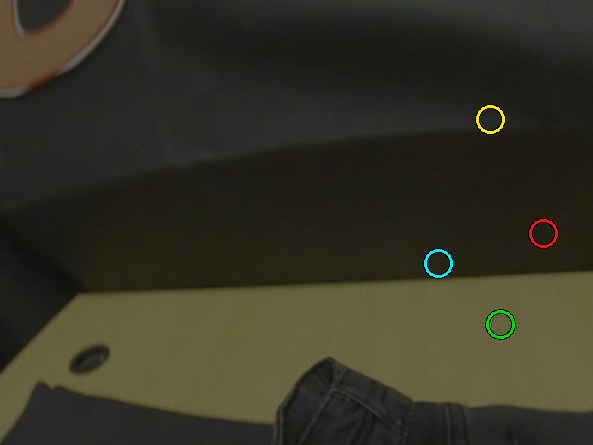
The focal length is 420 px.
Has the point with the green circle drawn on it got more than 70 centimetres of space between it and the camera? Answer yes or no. no
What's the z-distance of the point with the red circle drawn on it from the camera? 33.9 centimetres
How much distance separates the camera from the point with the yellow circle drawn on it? 29.4 centimetres
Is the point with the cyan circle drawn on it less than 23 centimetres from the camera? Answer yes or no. no
